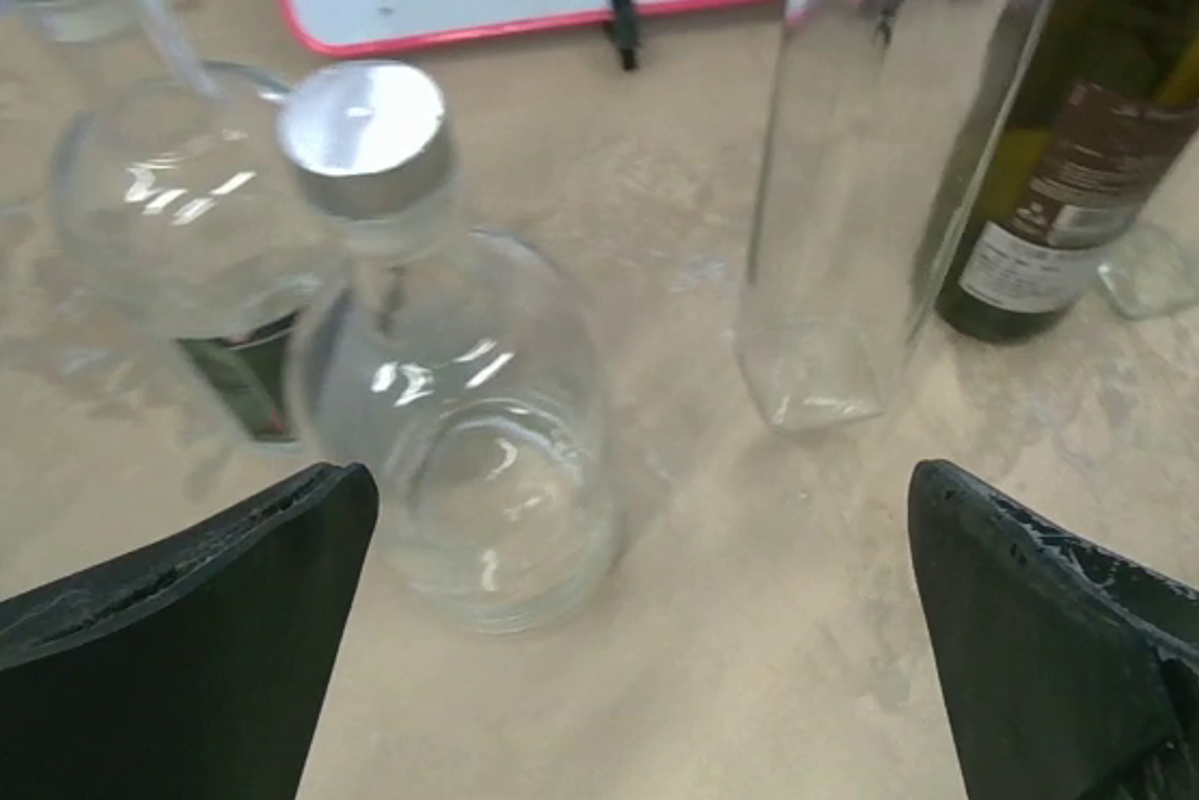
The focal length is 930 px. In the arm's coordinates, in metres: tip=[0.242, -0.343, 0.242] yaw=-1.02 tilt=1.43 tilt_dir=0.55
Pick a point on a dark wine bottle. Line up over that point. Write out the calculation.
Dark wine bottle: at (1167, 1)
Spot straight below the gripper: (638, 751)
Gap right in the picture ≈ 0.154 m
Gap up in the picture ≈ 0.172 m
Picture right, in the arm's axes = (cos(yaw), sin(yaw)) = (cos(-1.02), sin(-1.02)) = (0.523, -0.852)
Picture up, in the arm's axes = (-sin(yaw), cos(yaw)) = (0.852, 0.523)
Move = gap right · picture right + gap up · picture up = 0.154 · (0.523, -0.852) + 0.172 · (0.852, 0.523) = (0.227, -0.041) m
Goal = tip + move = (0.242, -0.343) + (0.227, -0.041) = (0.469, -0.384) m
Distance to move = √(0.227² + (-0.041)²) = 0.231 m
Already lined up (within 0.02 m)? 0.231 ≥ 0.02, so no
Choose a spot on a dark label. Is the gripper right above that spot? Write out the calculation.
Dark label: at (240, 363)
Spot straight below the gripper: (638, 751)
Gap right in the picture ≈ -0.134 m
Gap up in the picture ≈ 0.100 m
Picture right, in the arm's axes = (cos(yaw), sin(yaw)) = (cos(-1.02), sin(-1.02)) = (0.523, -0.852)
Picture up, in the arm's axes = (-sin(yaw), cos(yaw)) = (0.852, 0.523)
Move = gap right · picture right + gap up · picture up = -0.134 · (0.523, -0.852) + 0.100 · (0.852, 0.523) = (0.015, 0.166) m
Goal = tip + move = (0.242, -0.343) + (0.015, 0.166) = (0.257, -0.177) m
Distance to move = √(0.015² + 0.166²) = 0.167 m
Lined up (within 0.02 m)? 0.167 ≥ 0.02, so no
